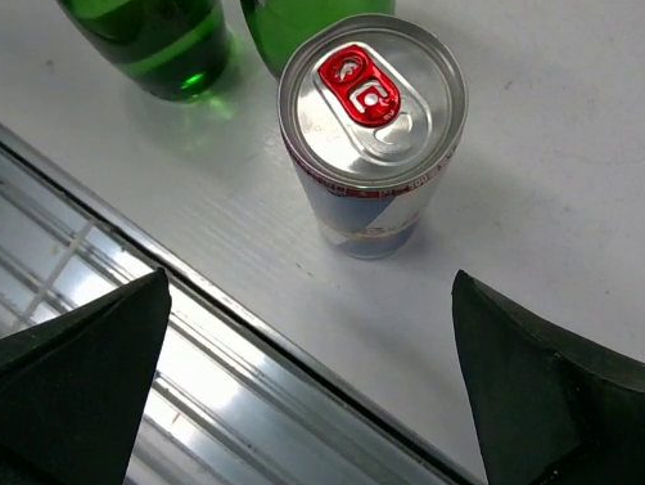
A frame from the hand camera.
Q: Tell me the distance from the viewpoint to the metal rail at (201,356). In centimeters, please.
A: Approximately 26.1 cm.
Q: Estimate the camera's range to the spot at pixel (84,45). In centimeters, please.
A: It's about 29.9 cm away.
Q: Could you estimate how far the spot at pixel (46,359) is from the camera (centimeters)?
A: It's 8.9 cm away.
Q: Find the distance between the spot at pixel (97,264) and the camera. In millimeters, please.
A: 273 mm from the camera.
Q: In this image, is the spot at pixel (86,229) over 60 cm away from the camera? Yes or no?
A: No.
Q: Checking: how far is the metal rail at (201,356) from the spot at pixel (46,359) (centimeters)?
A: Somewhere around 17.7 cm.
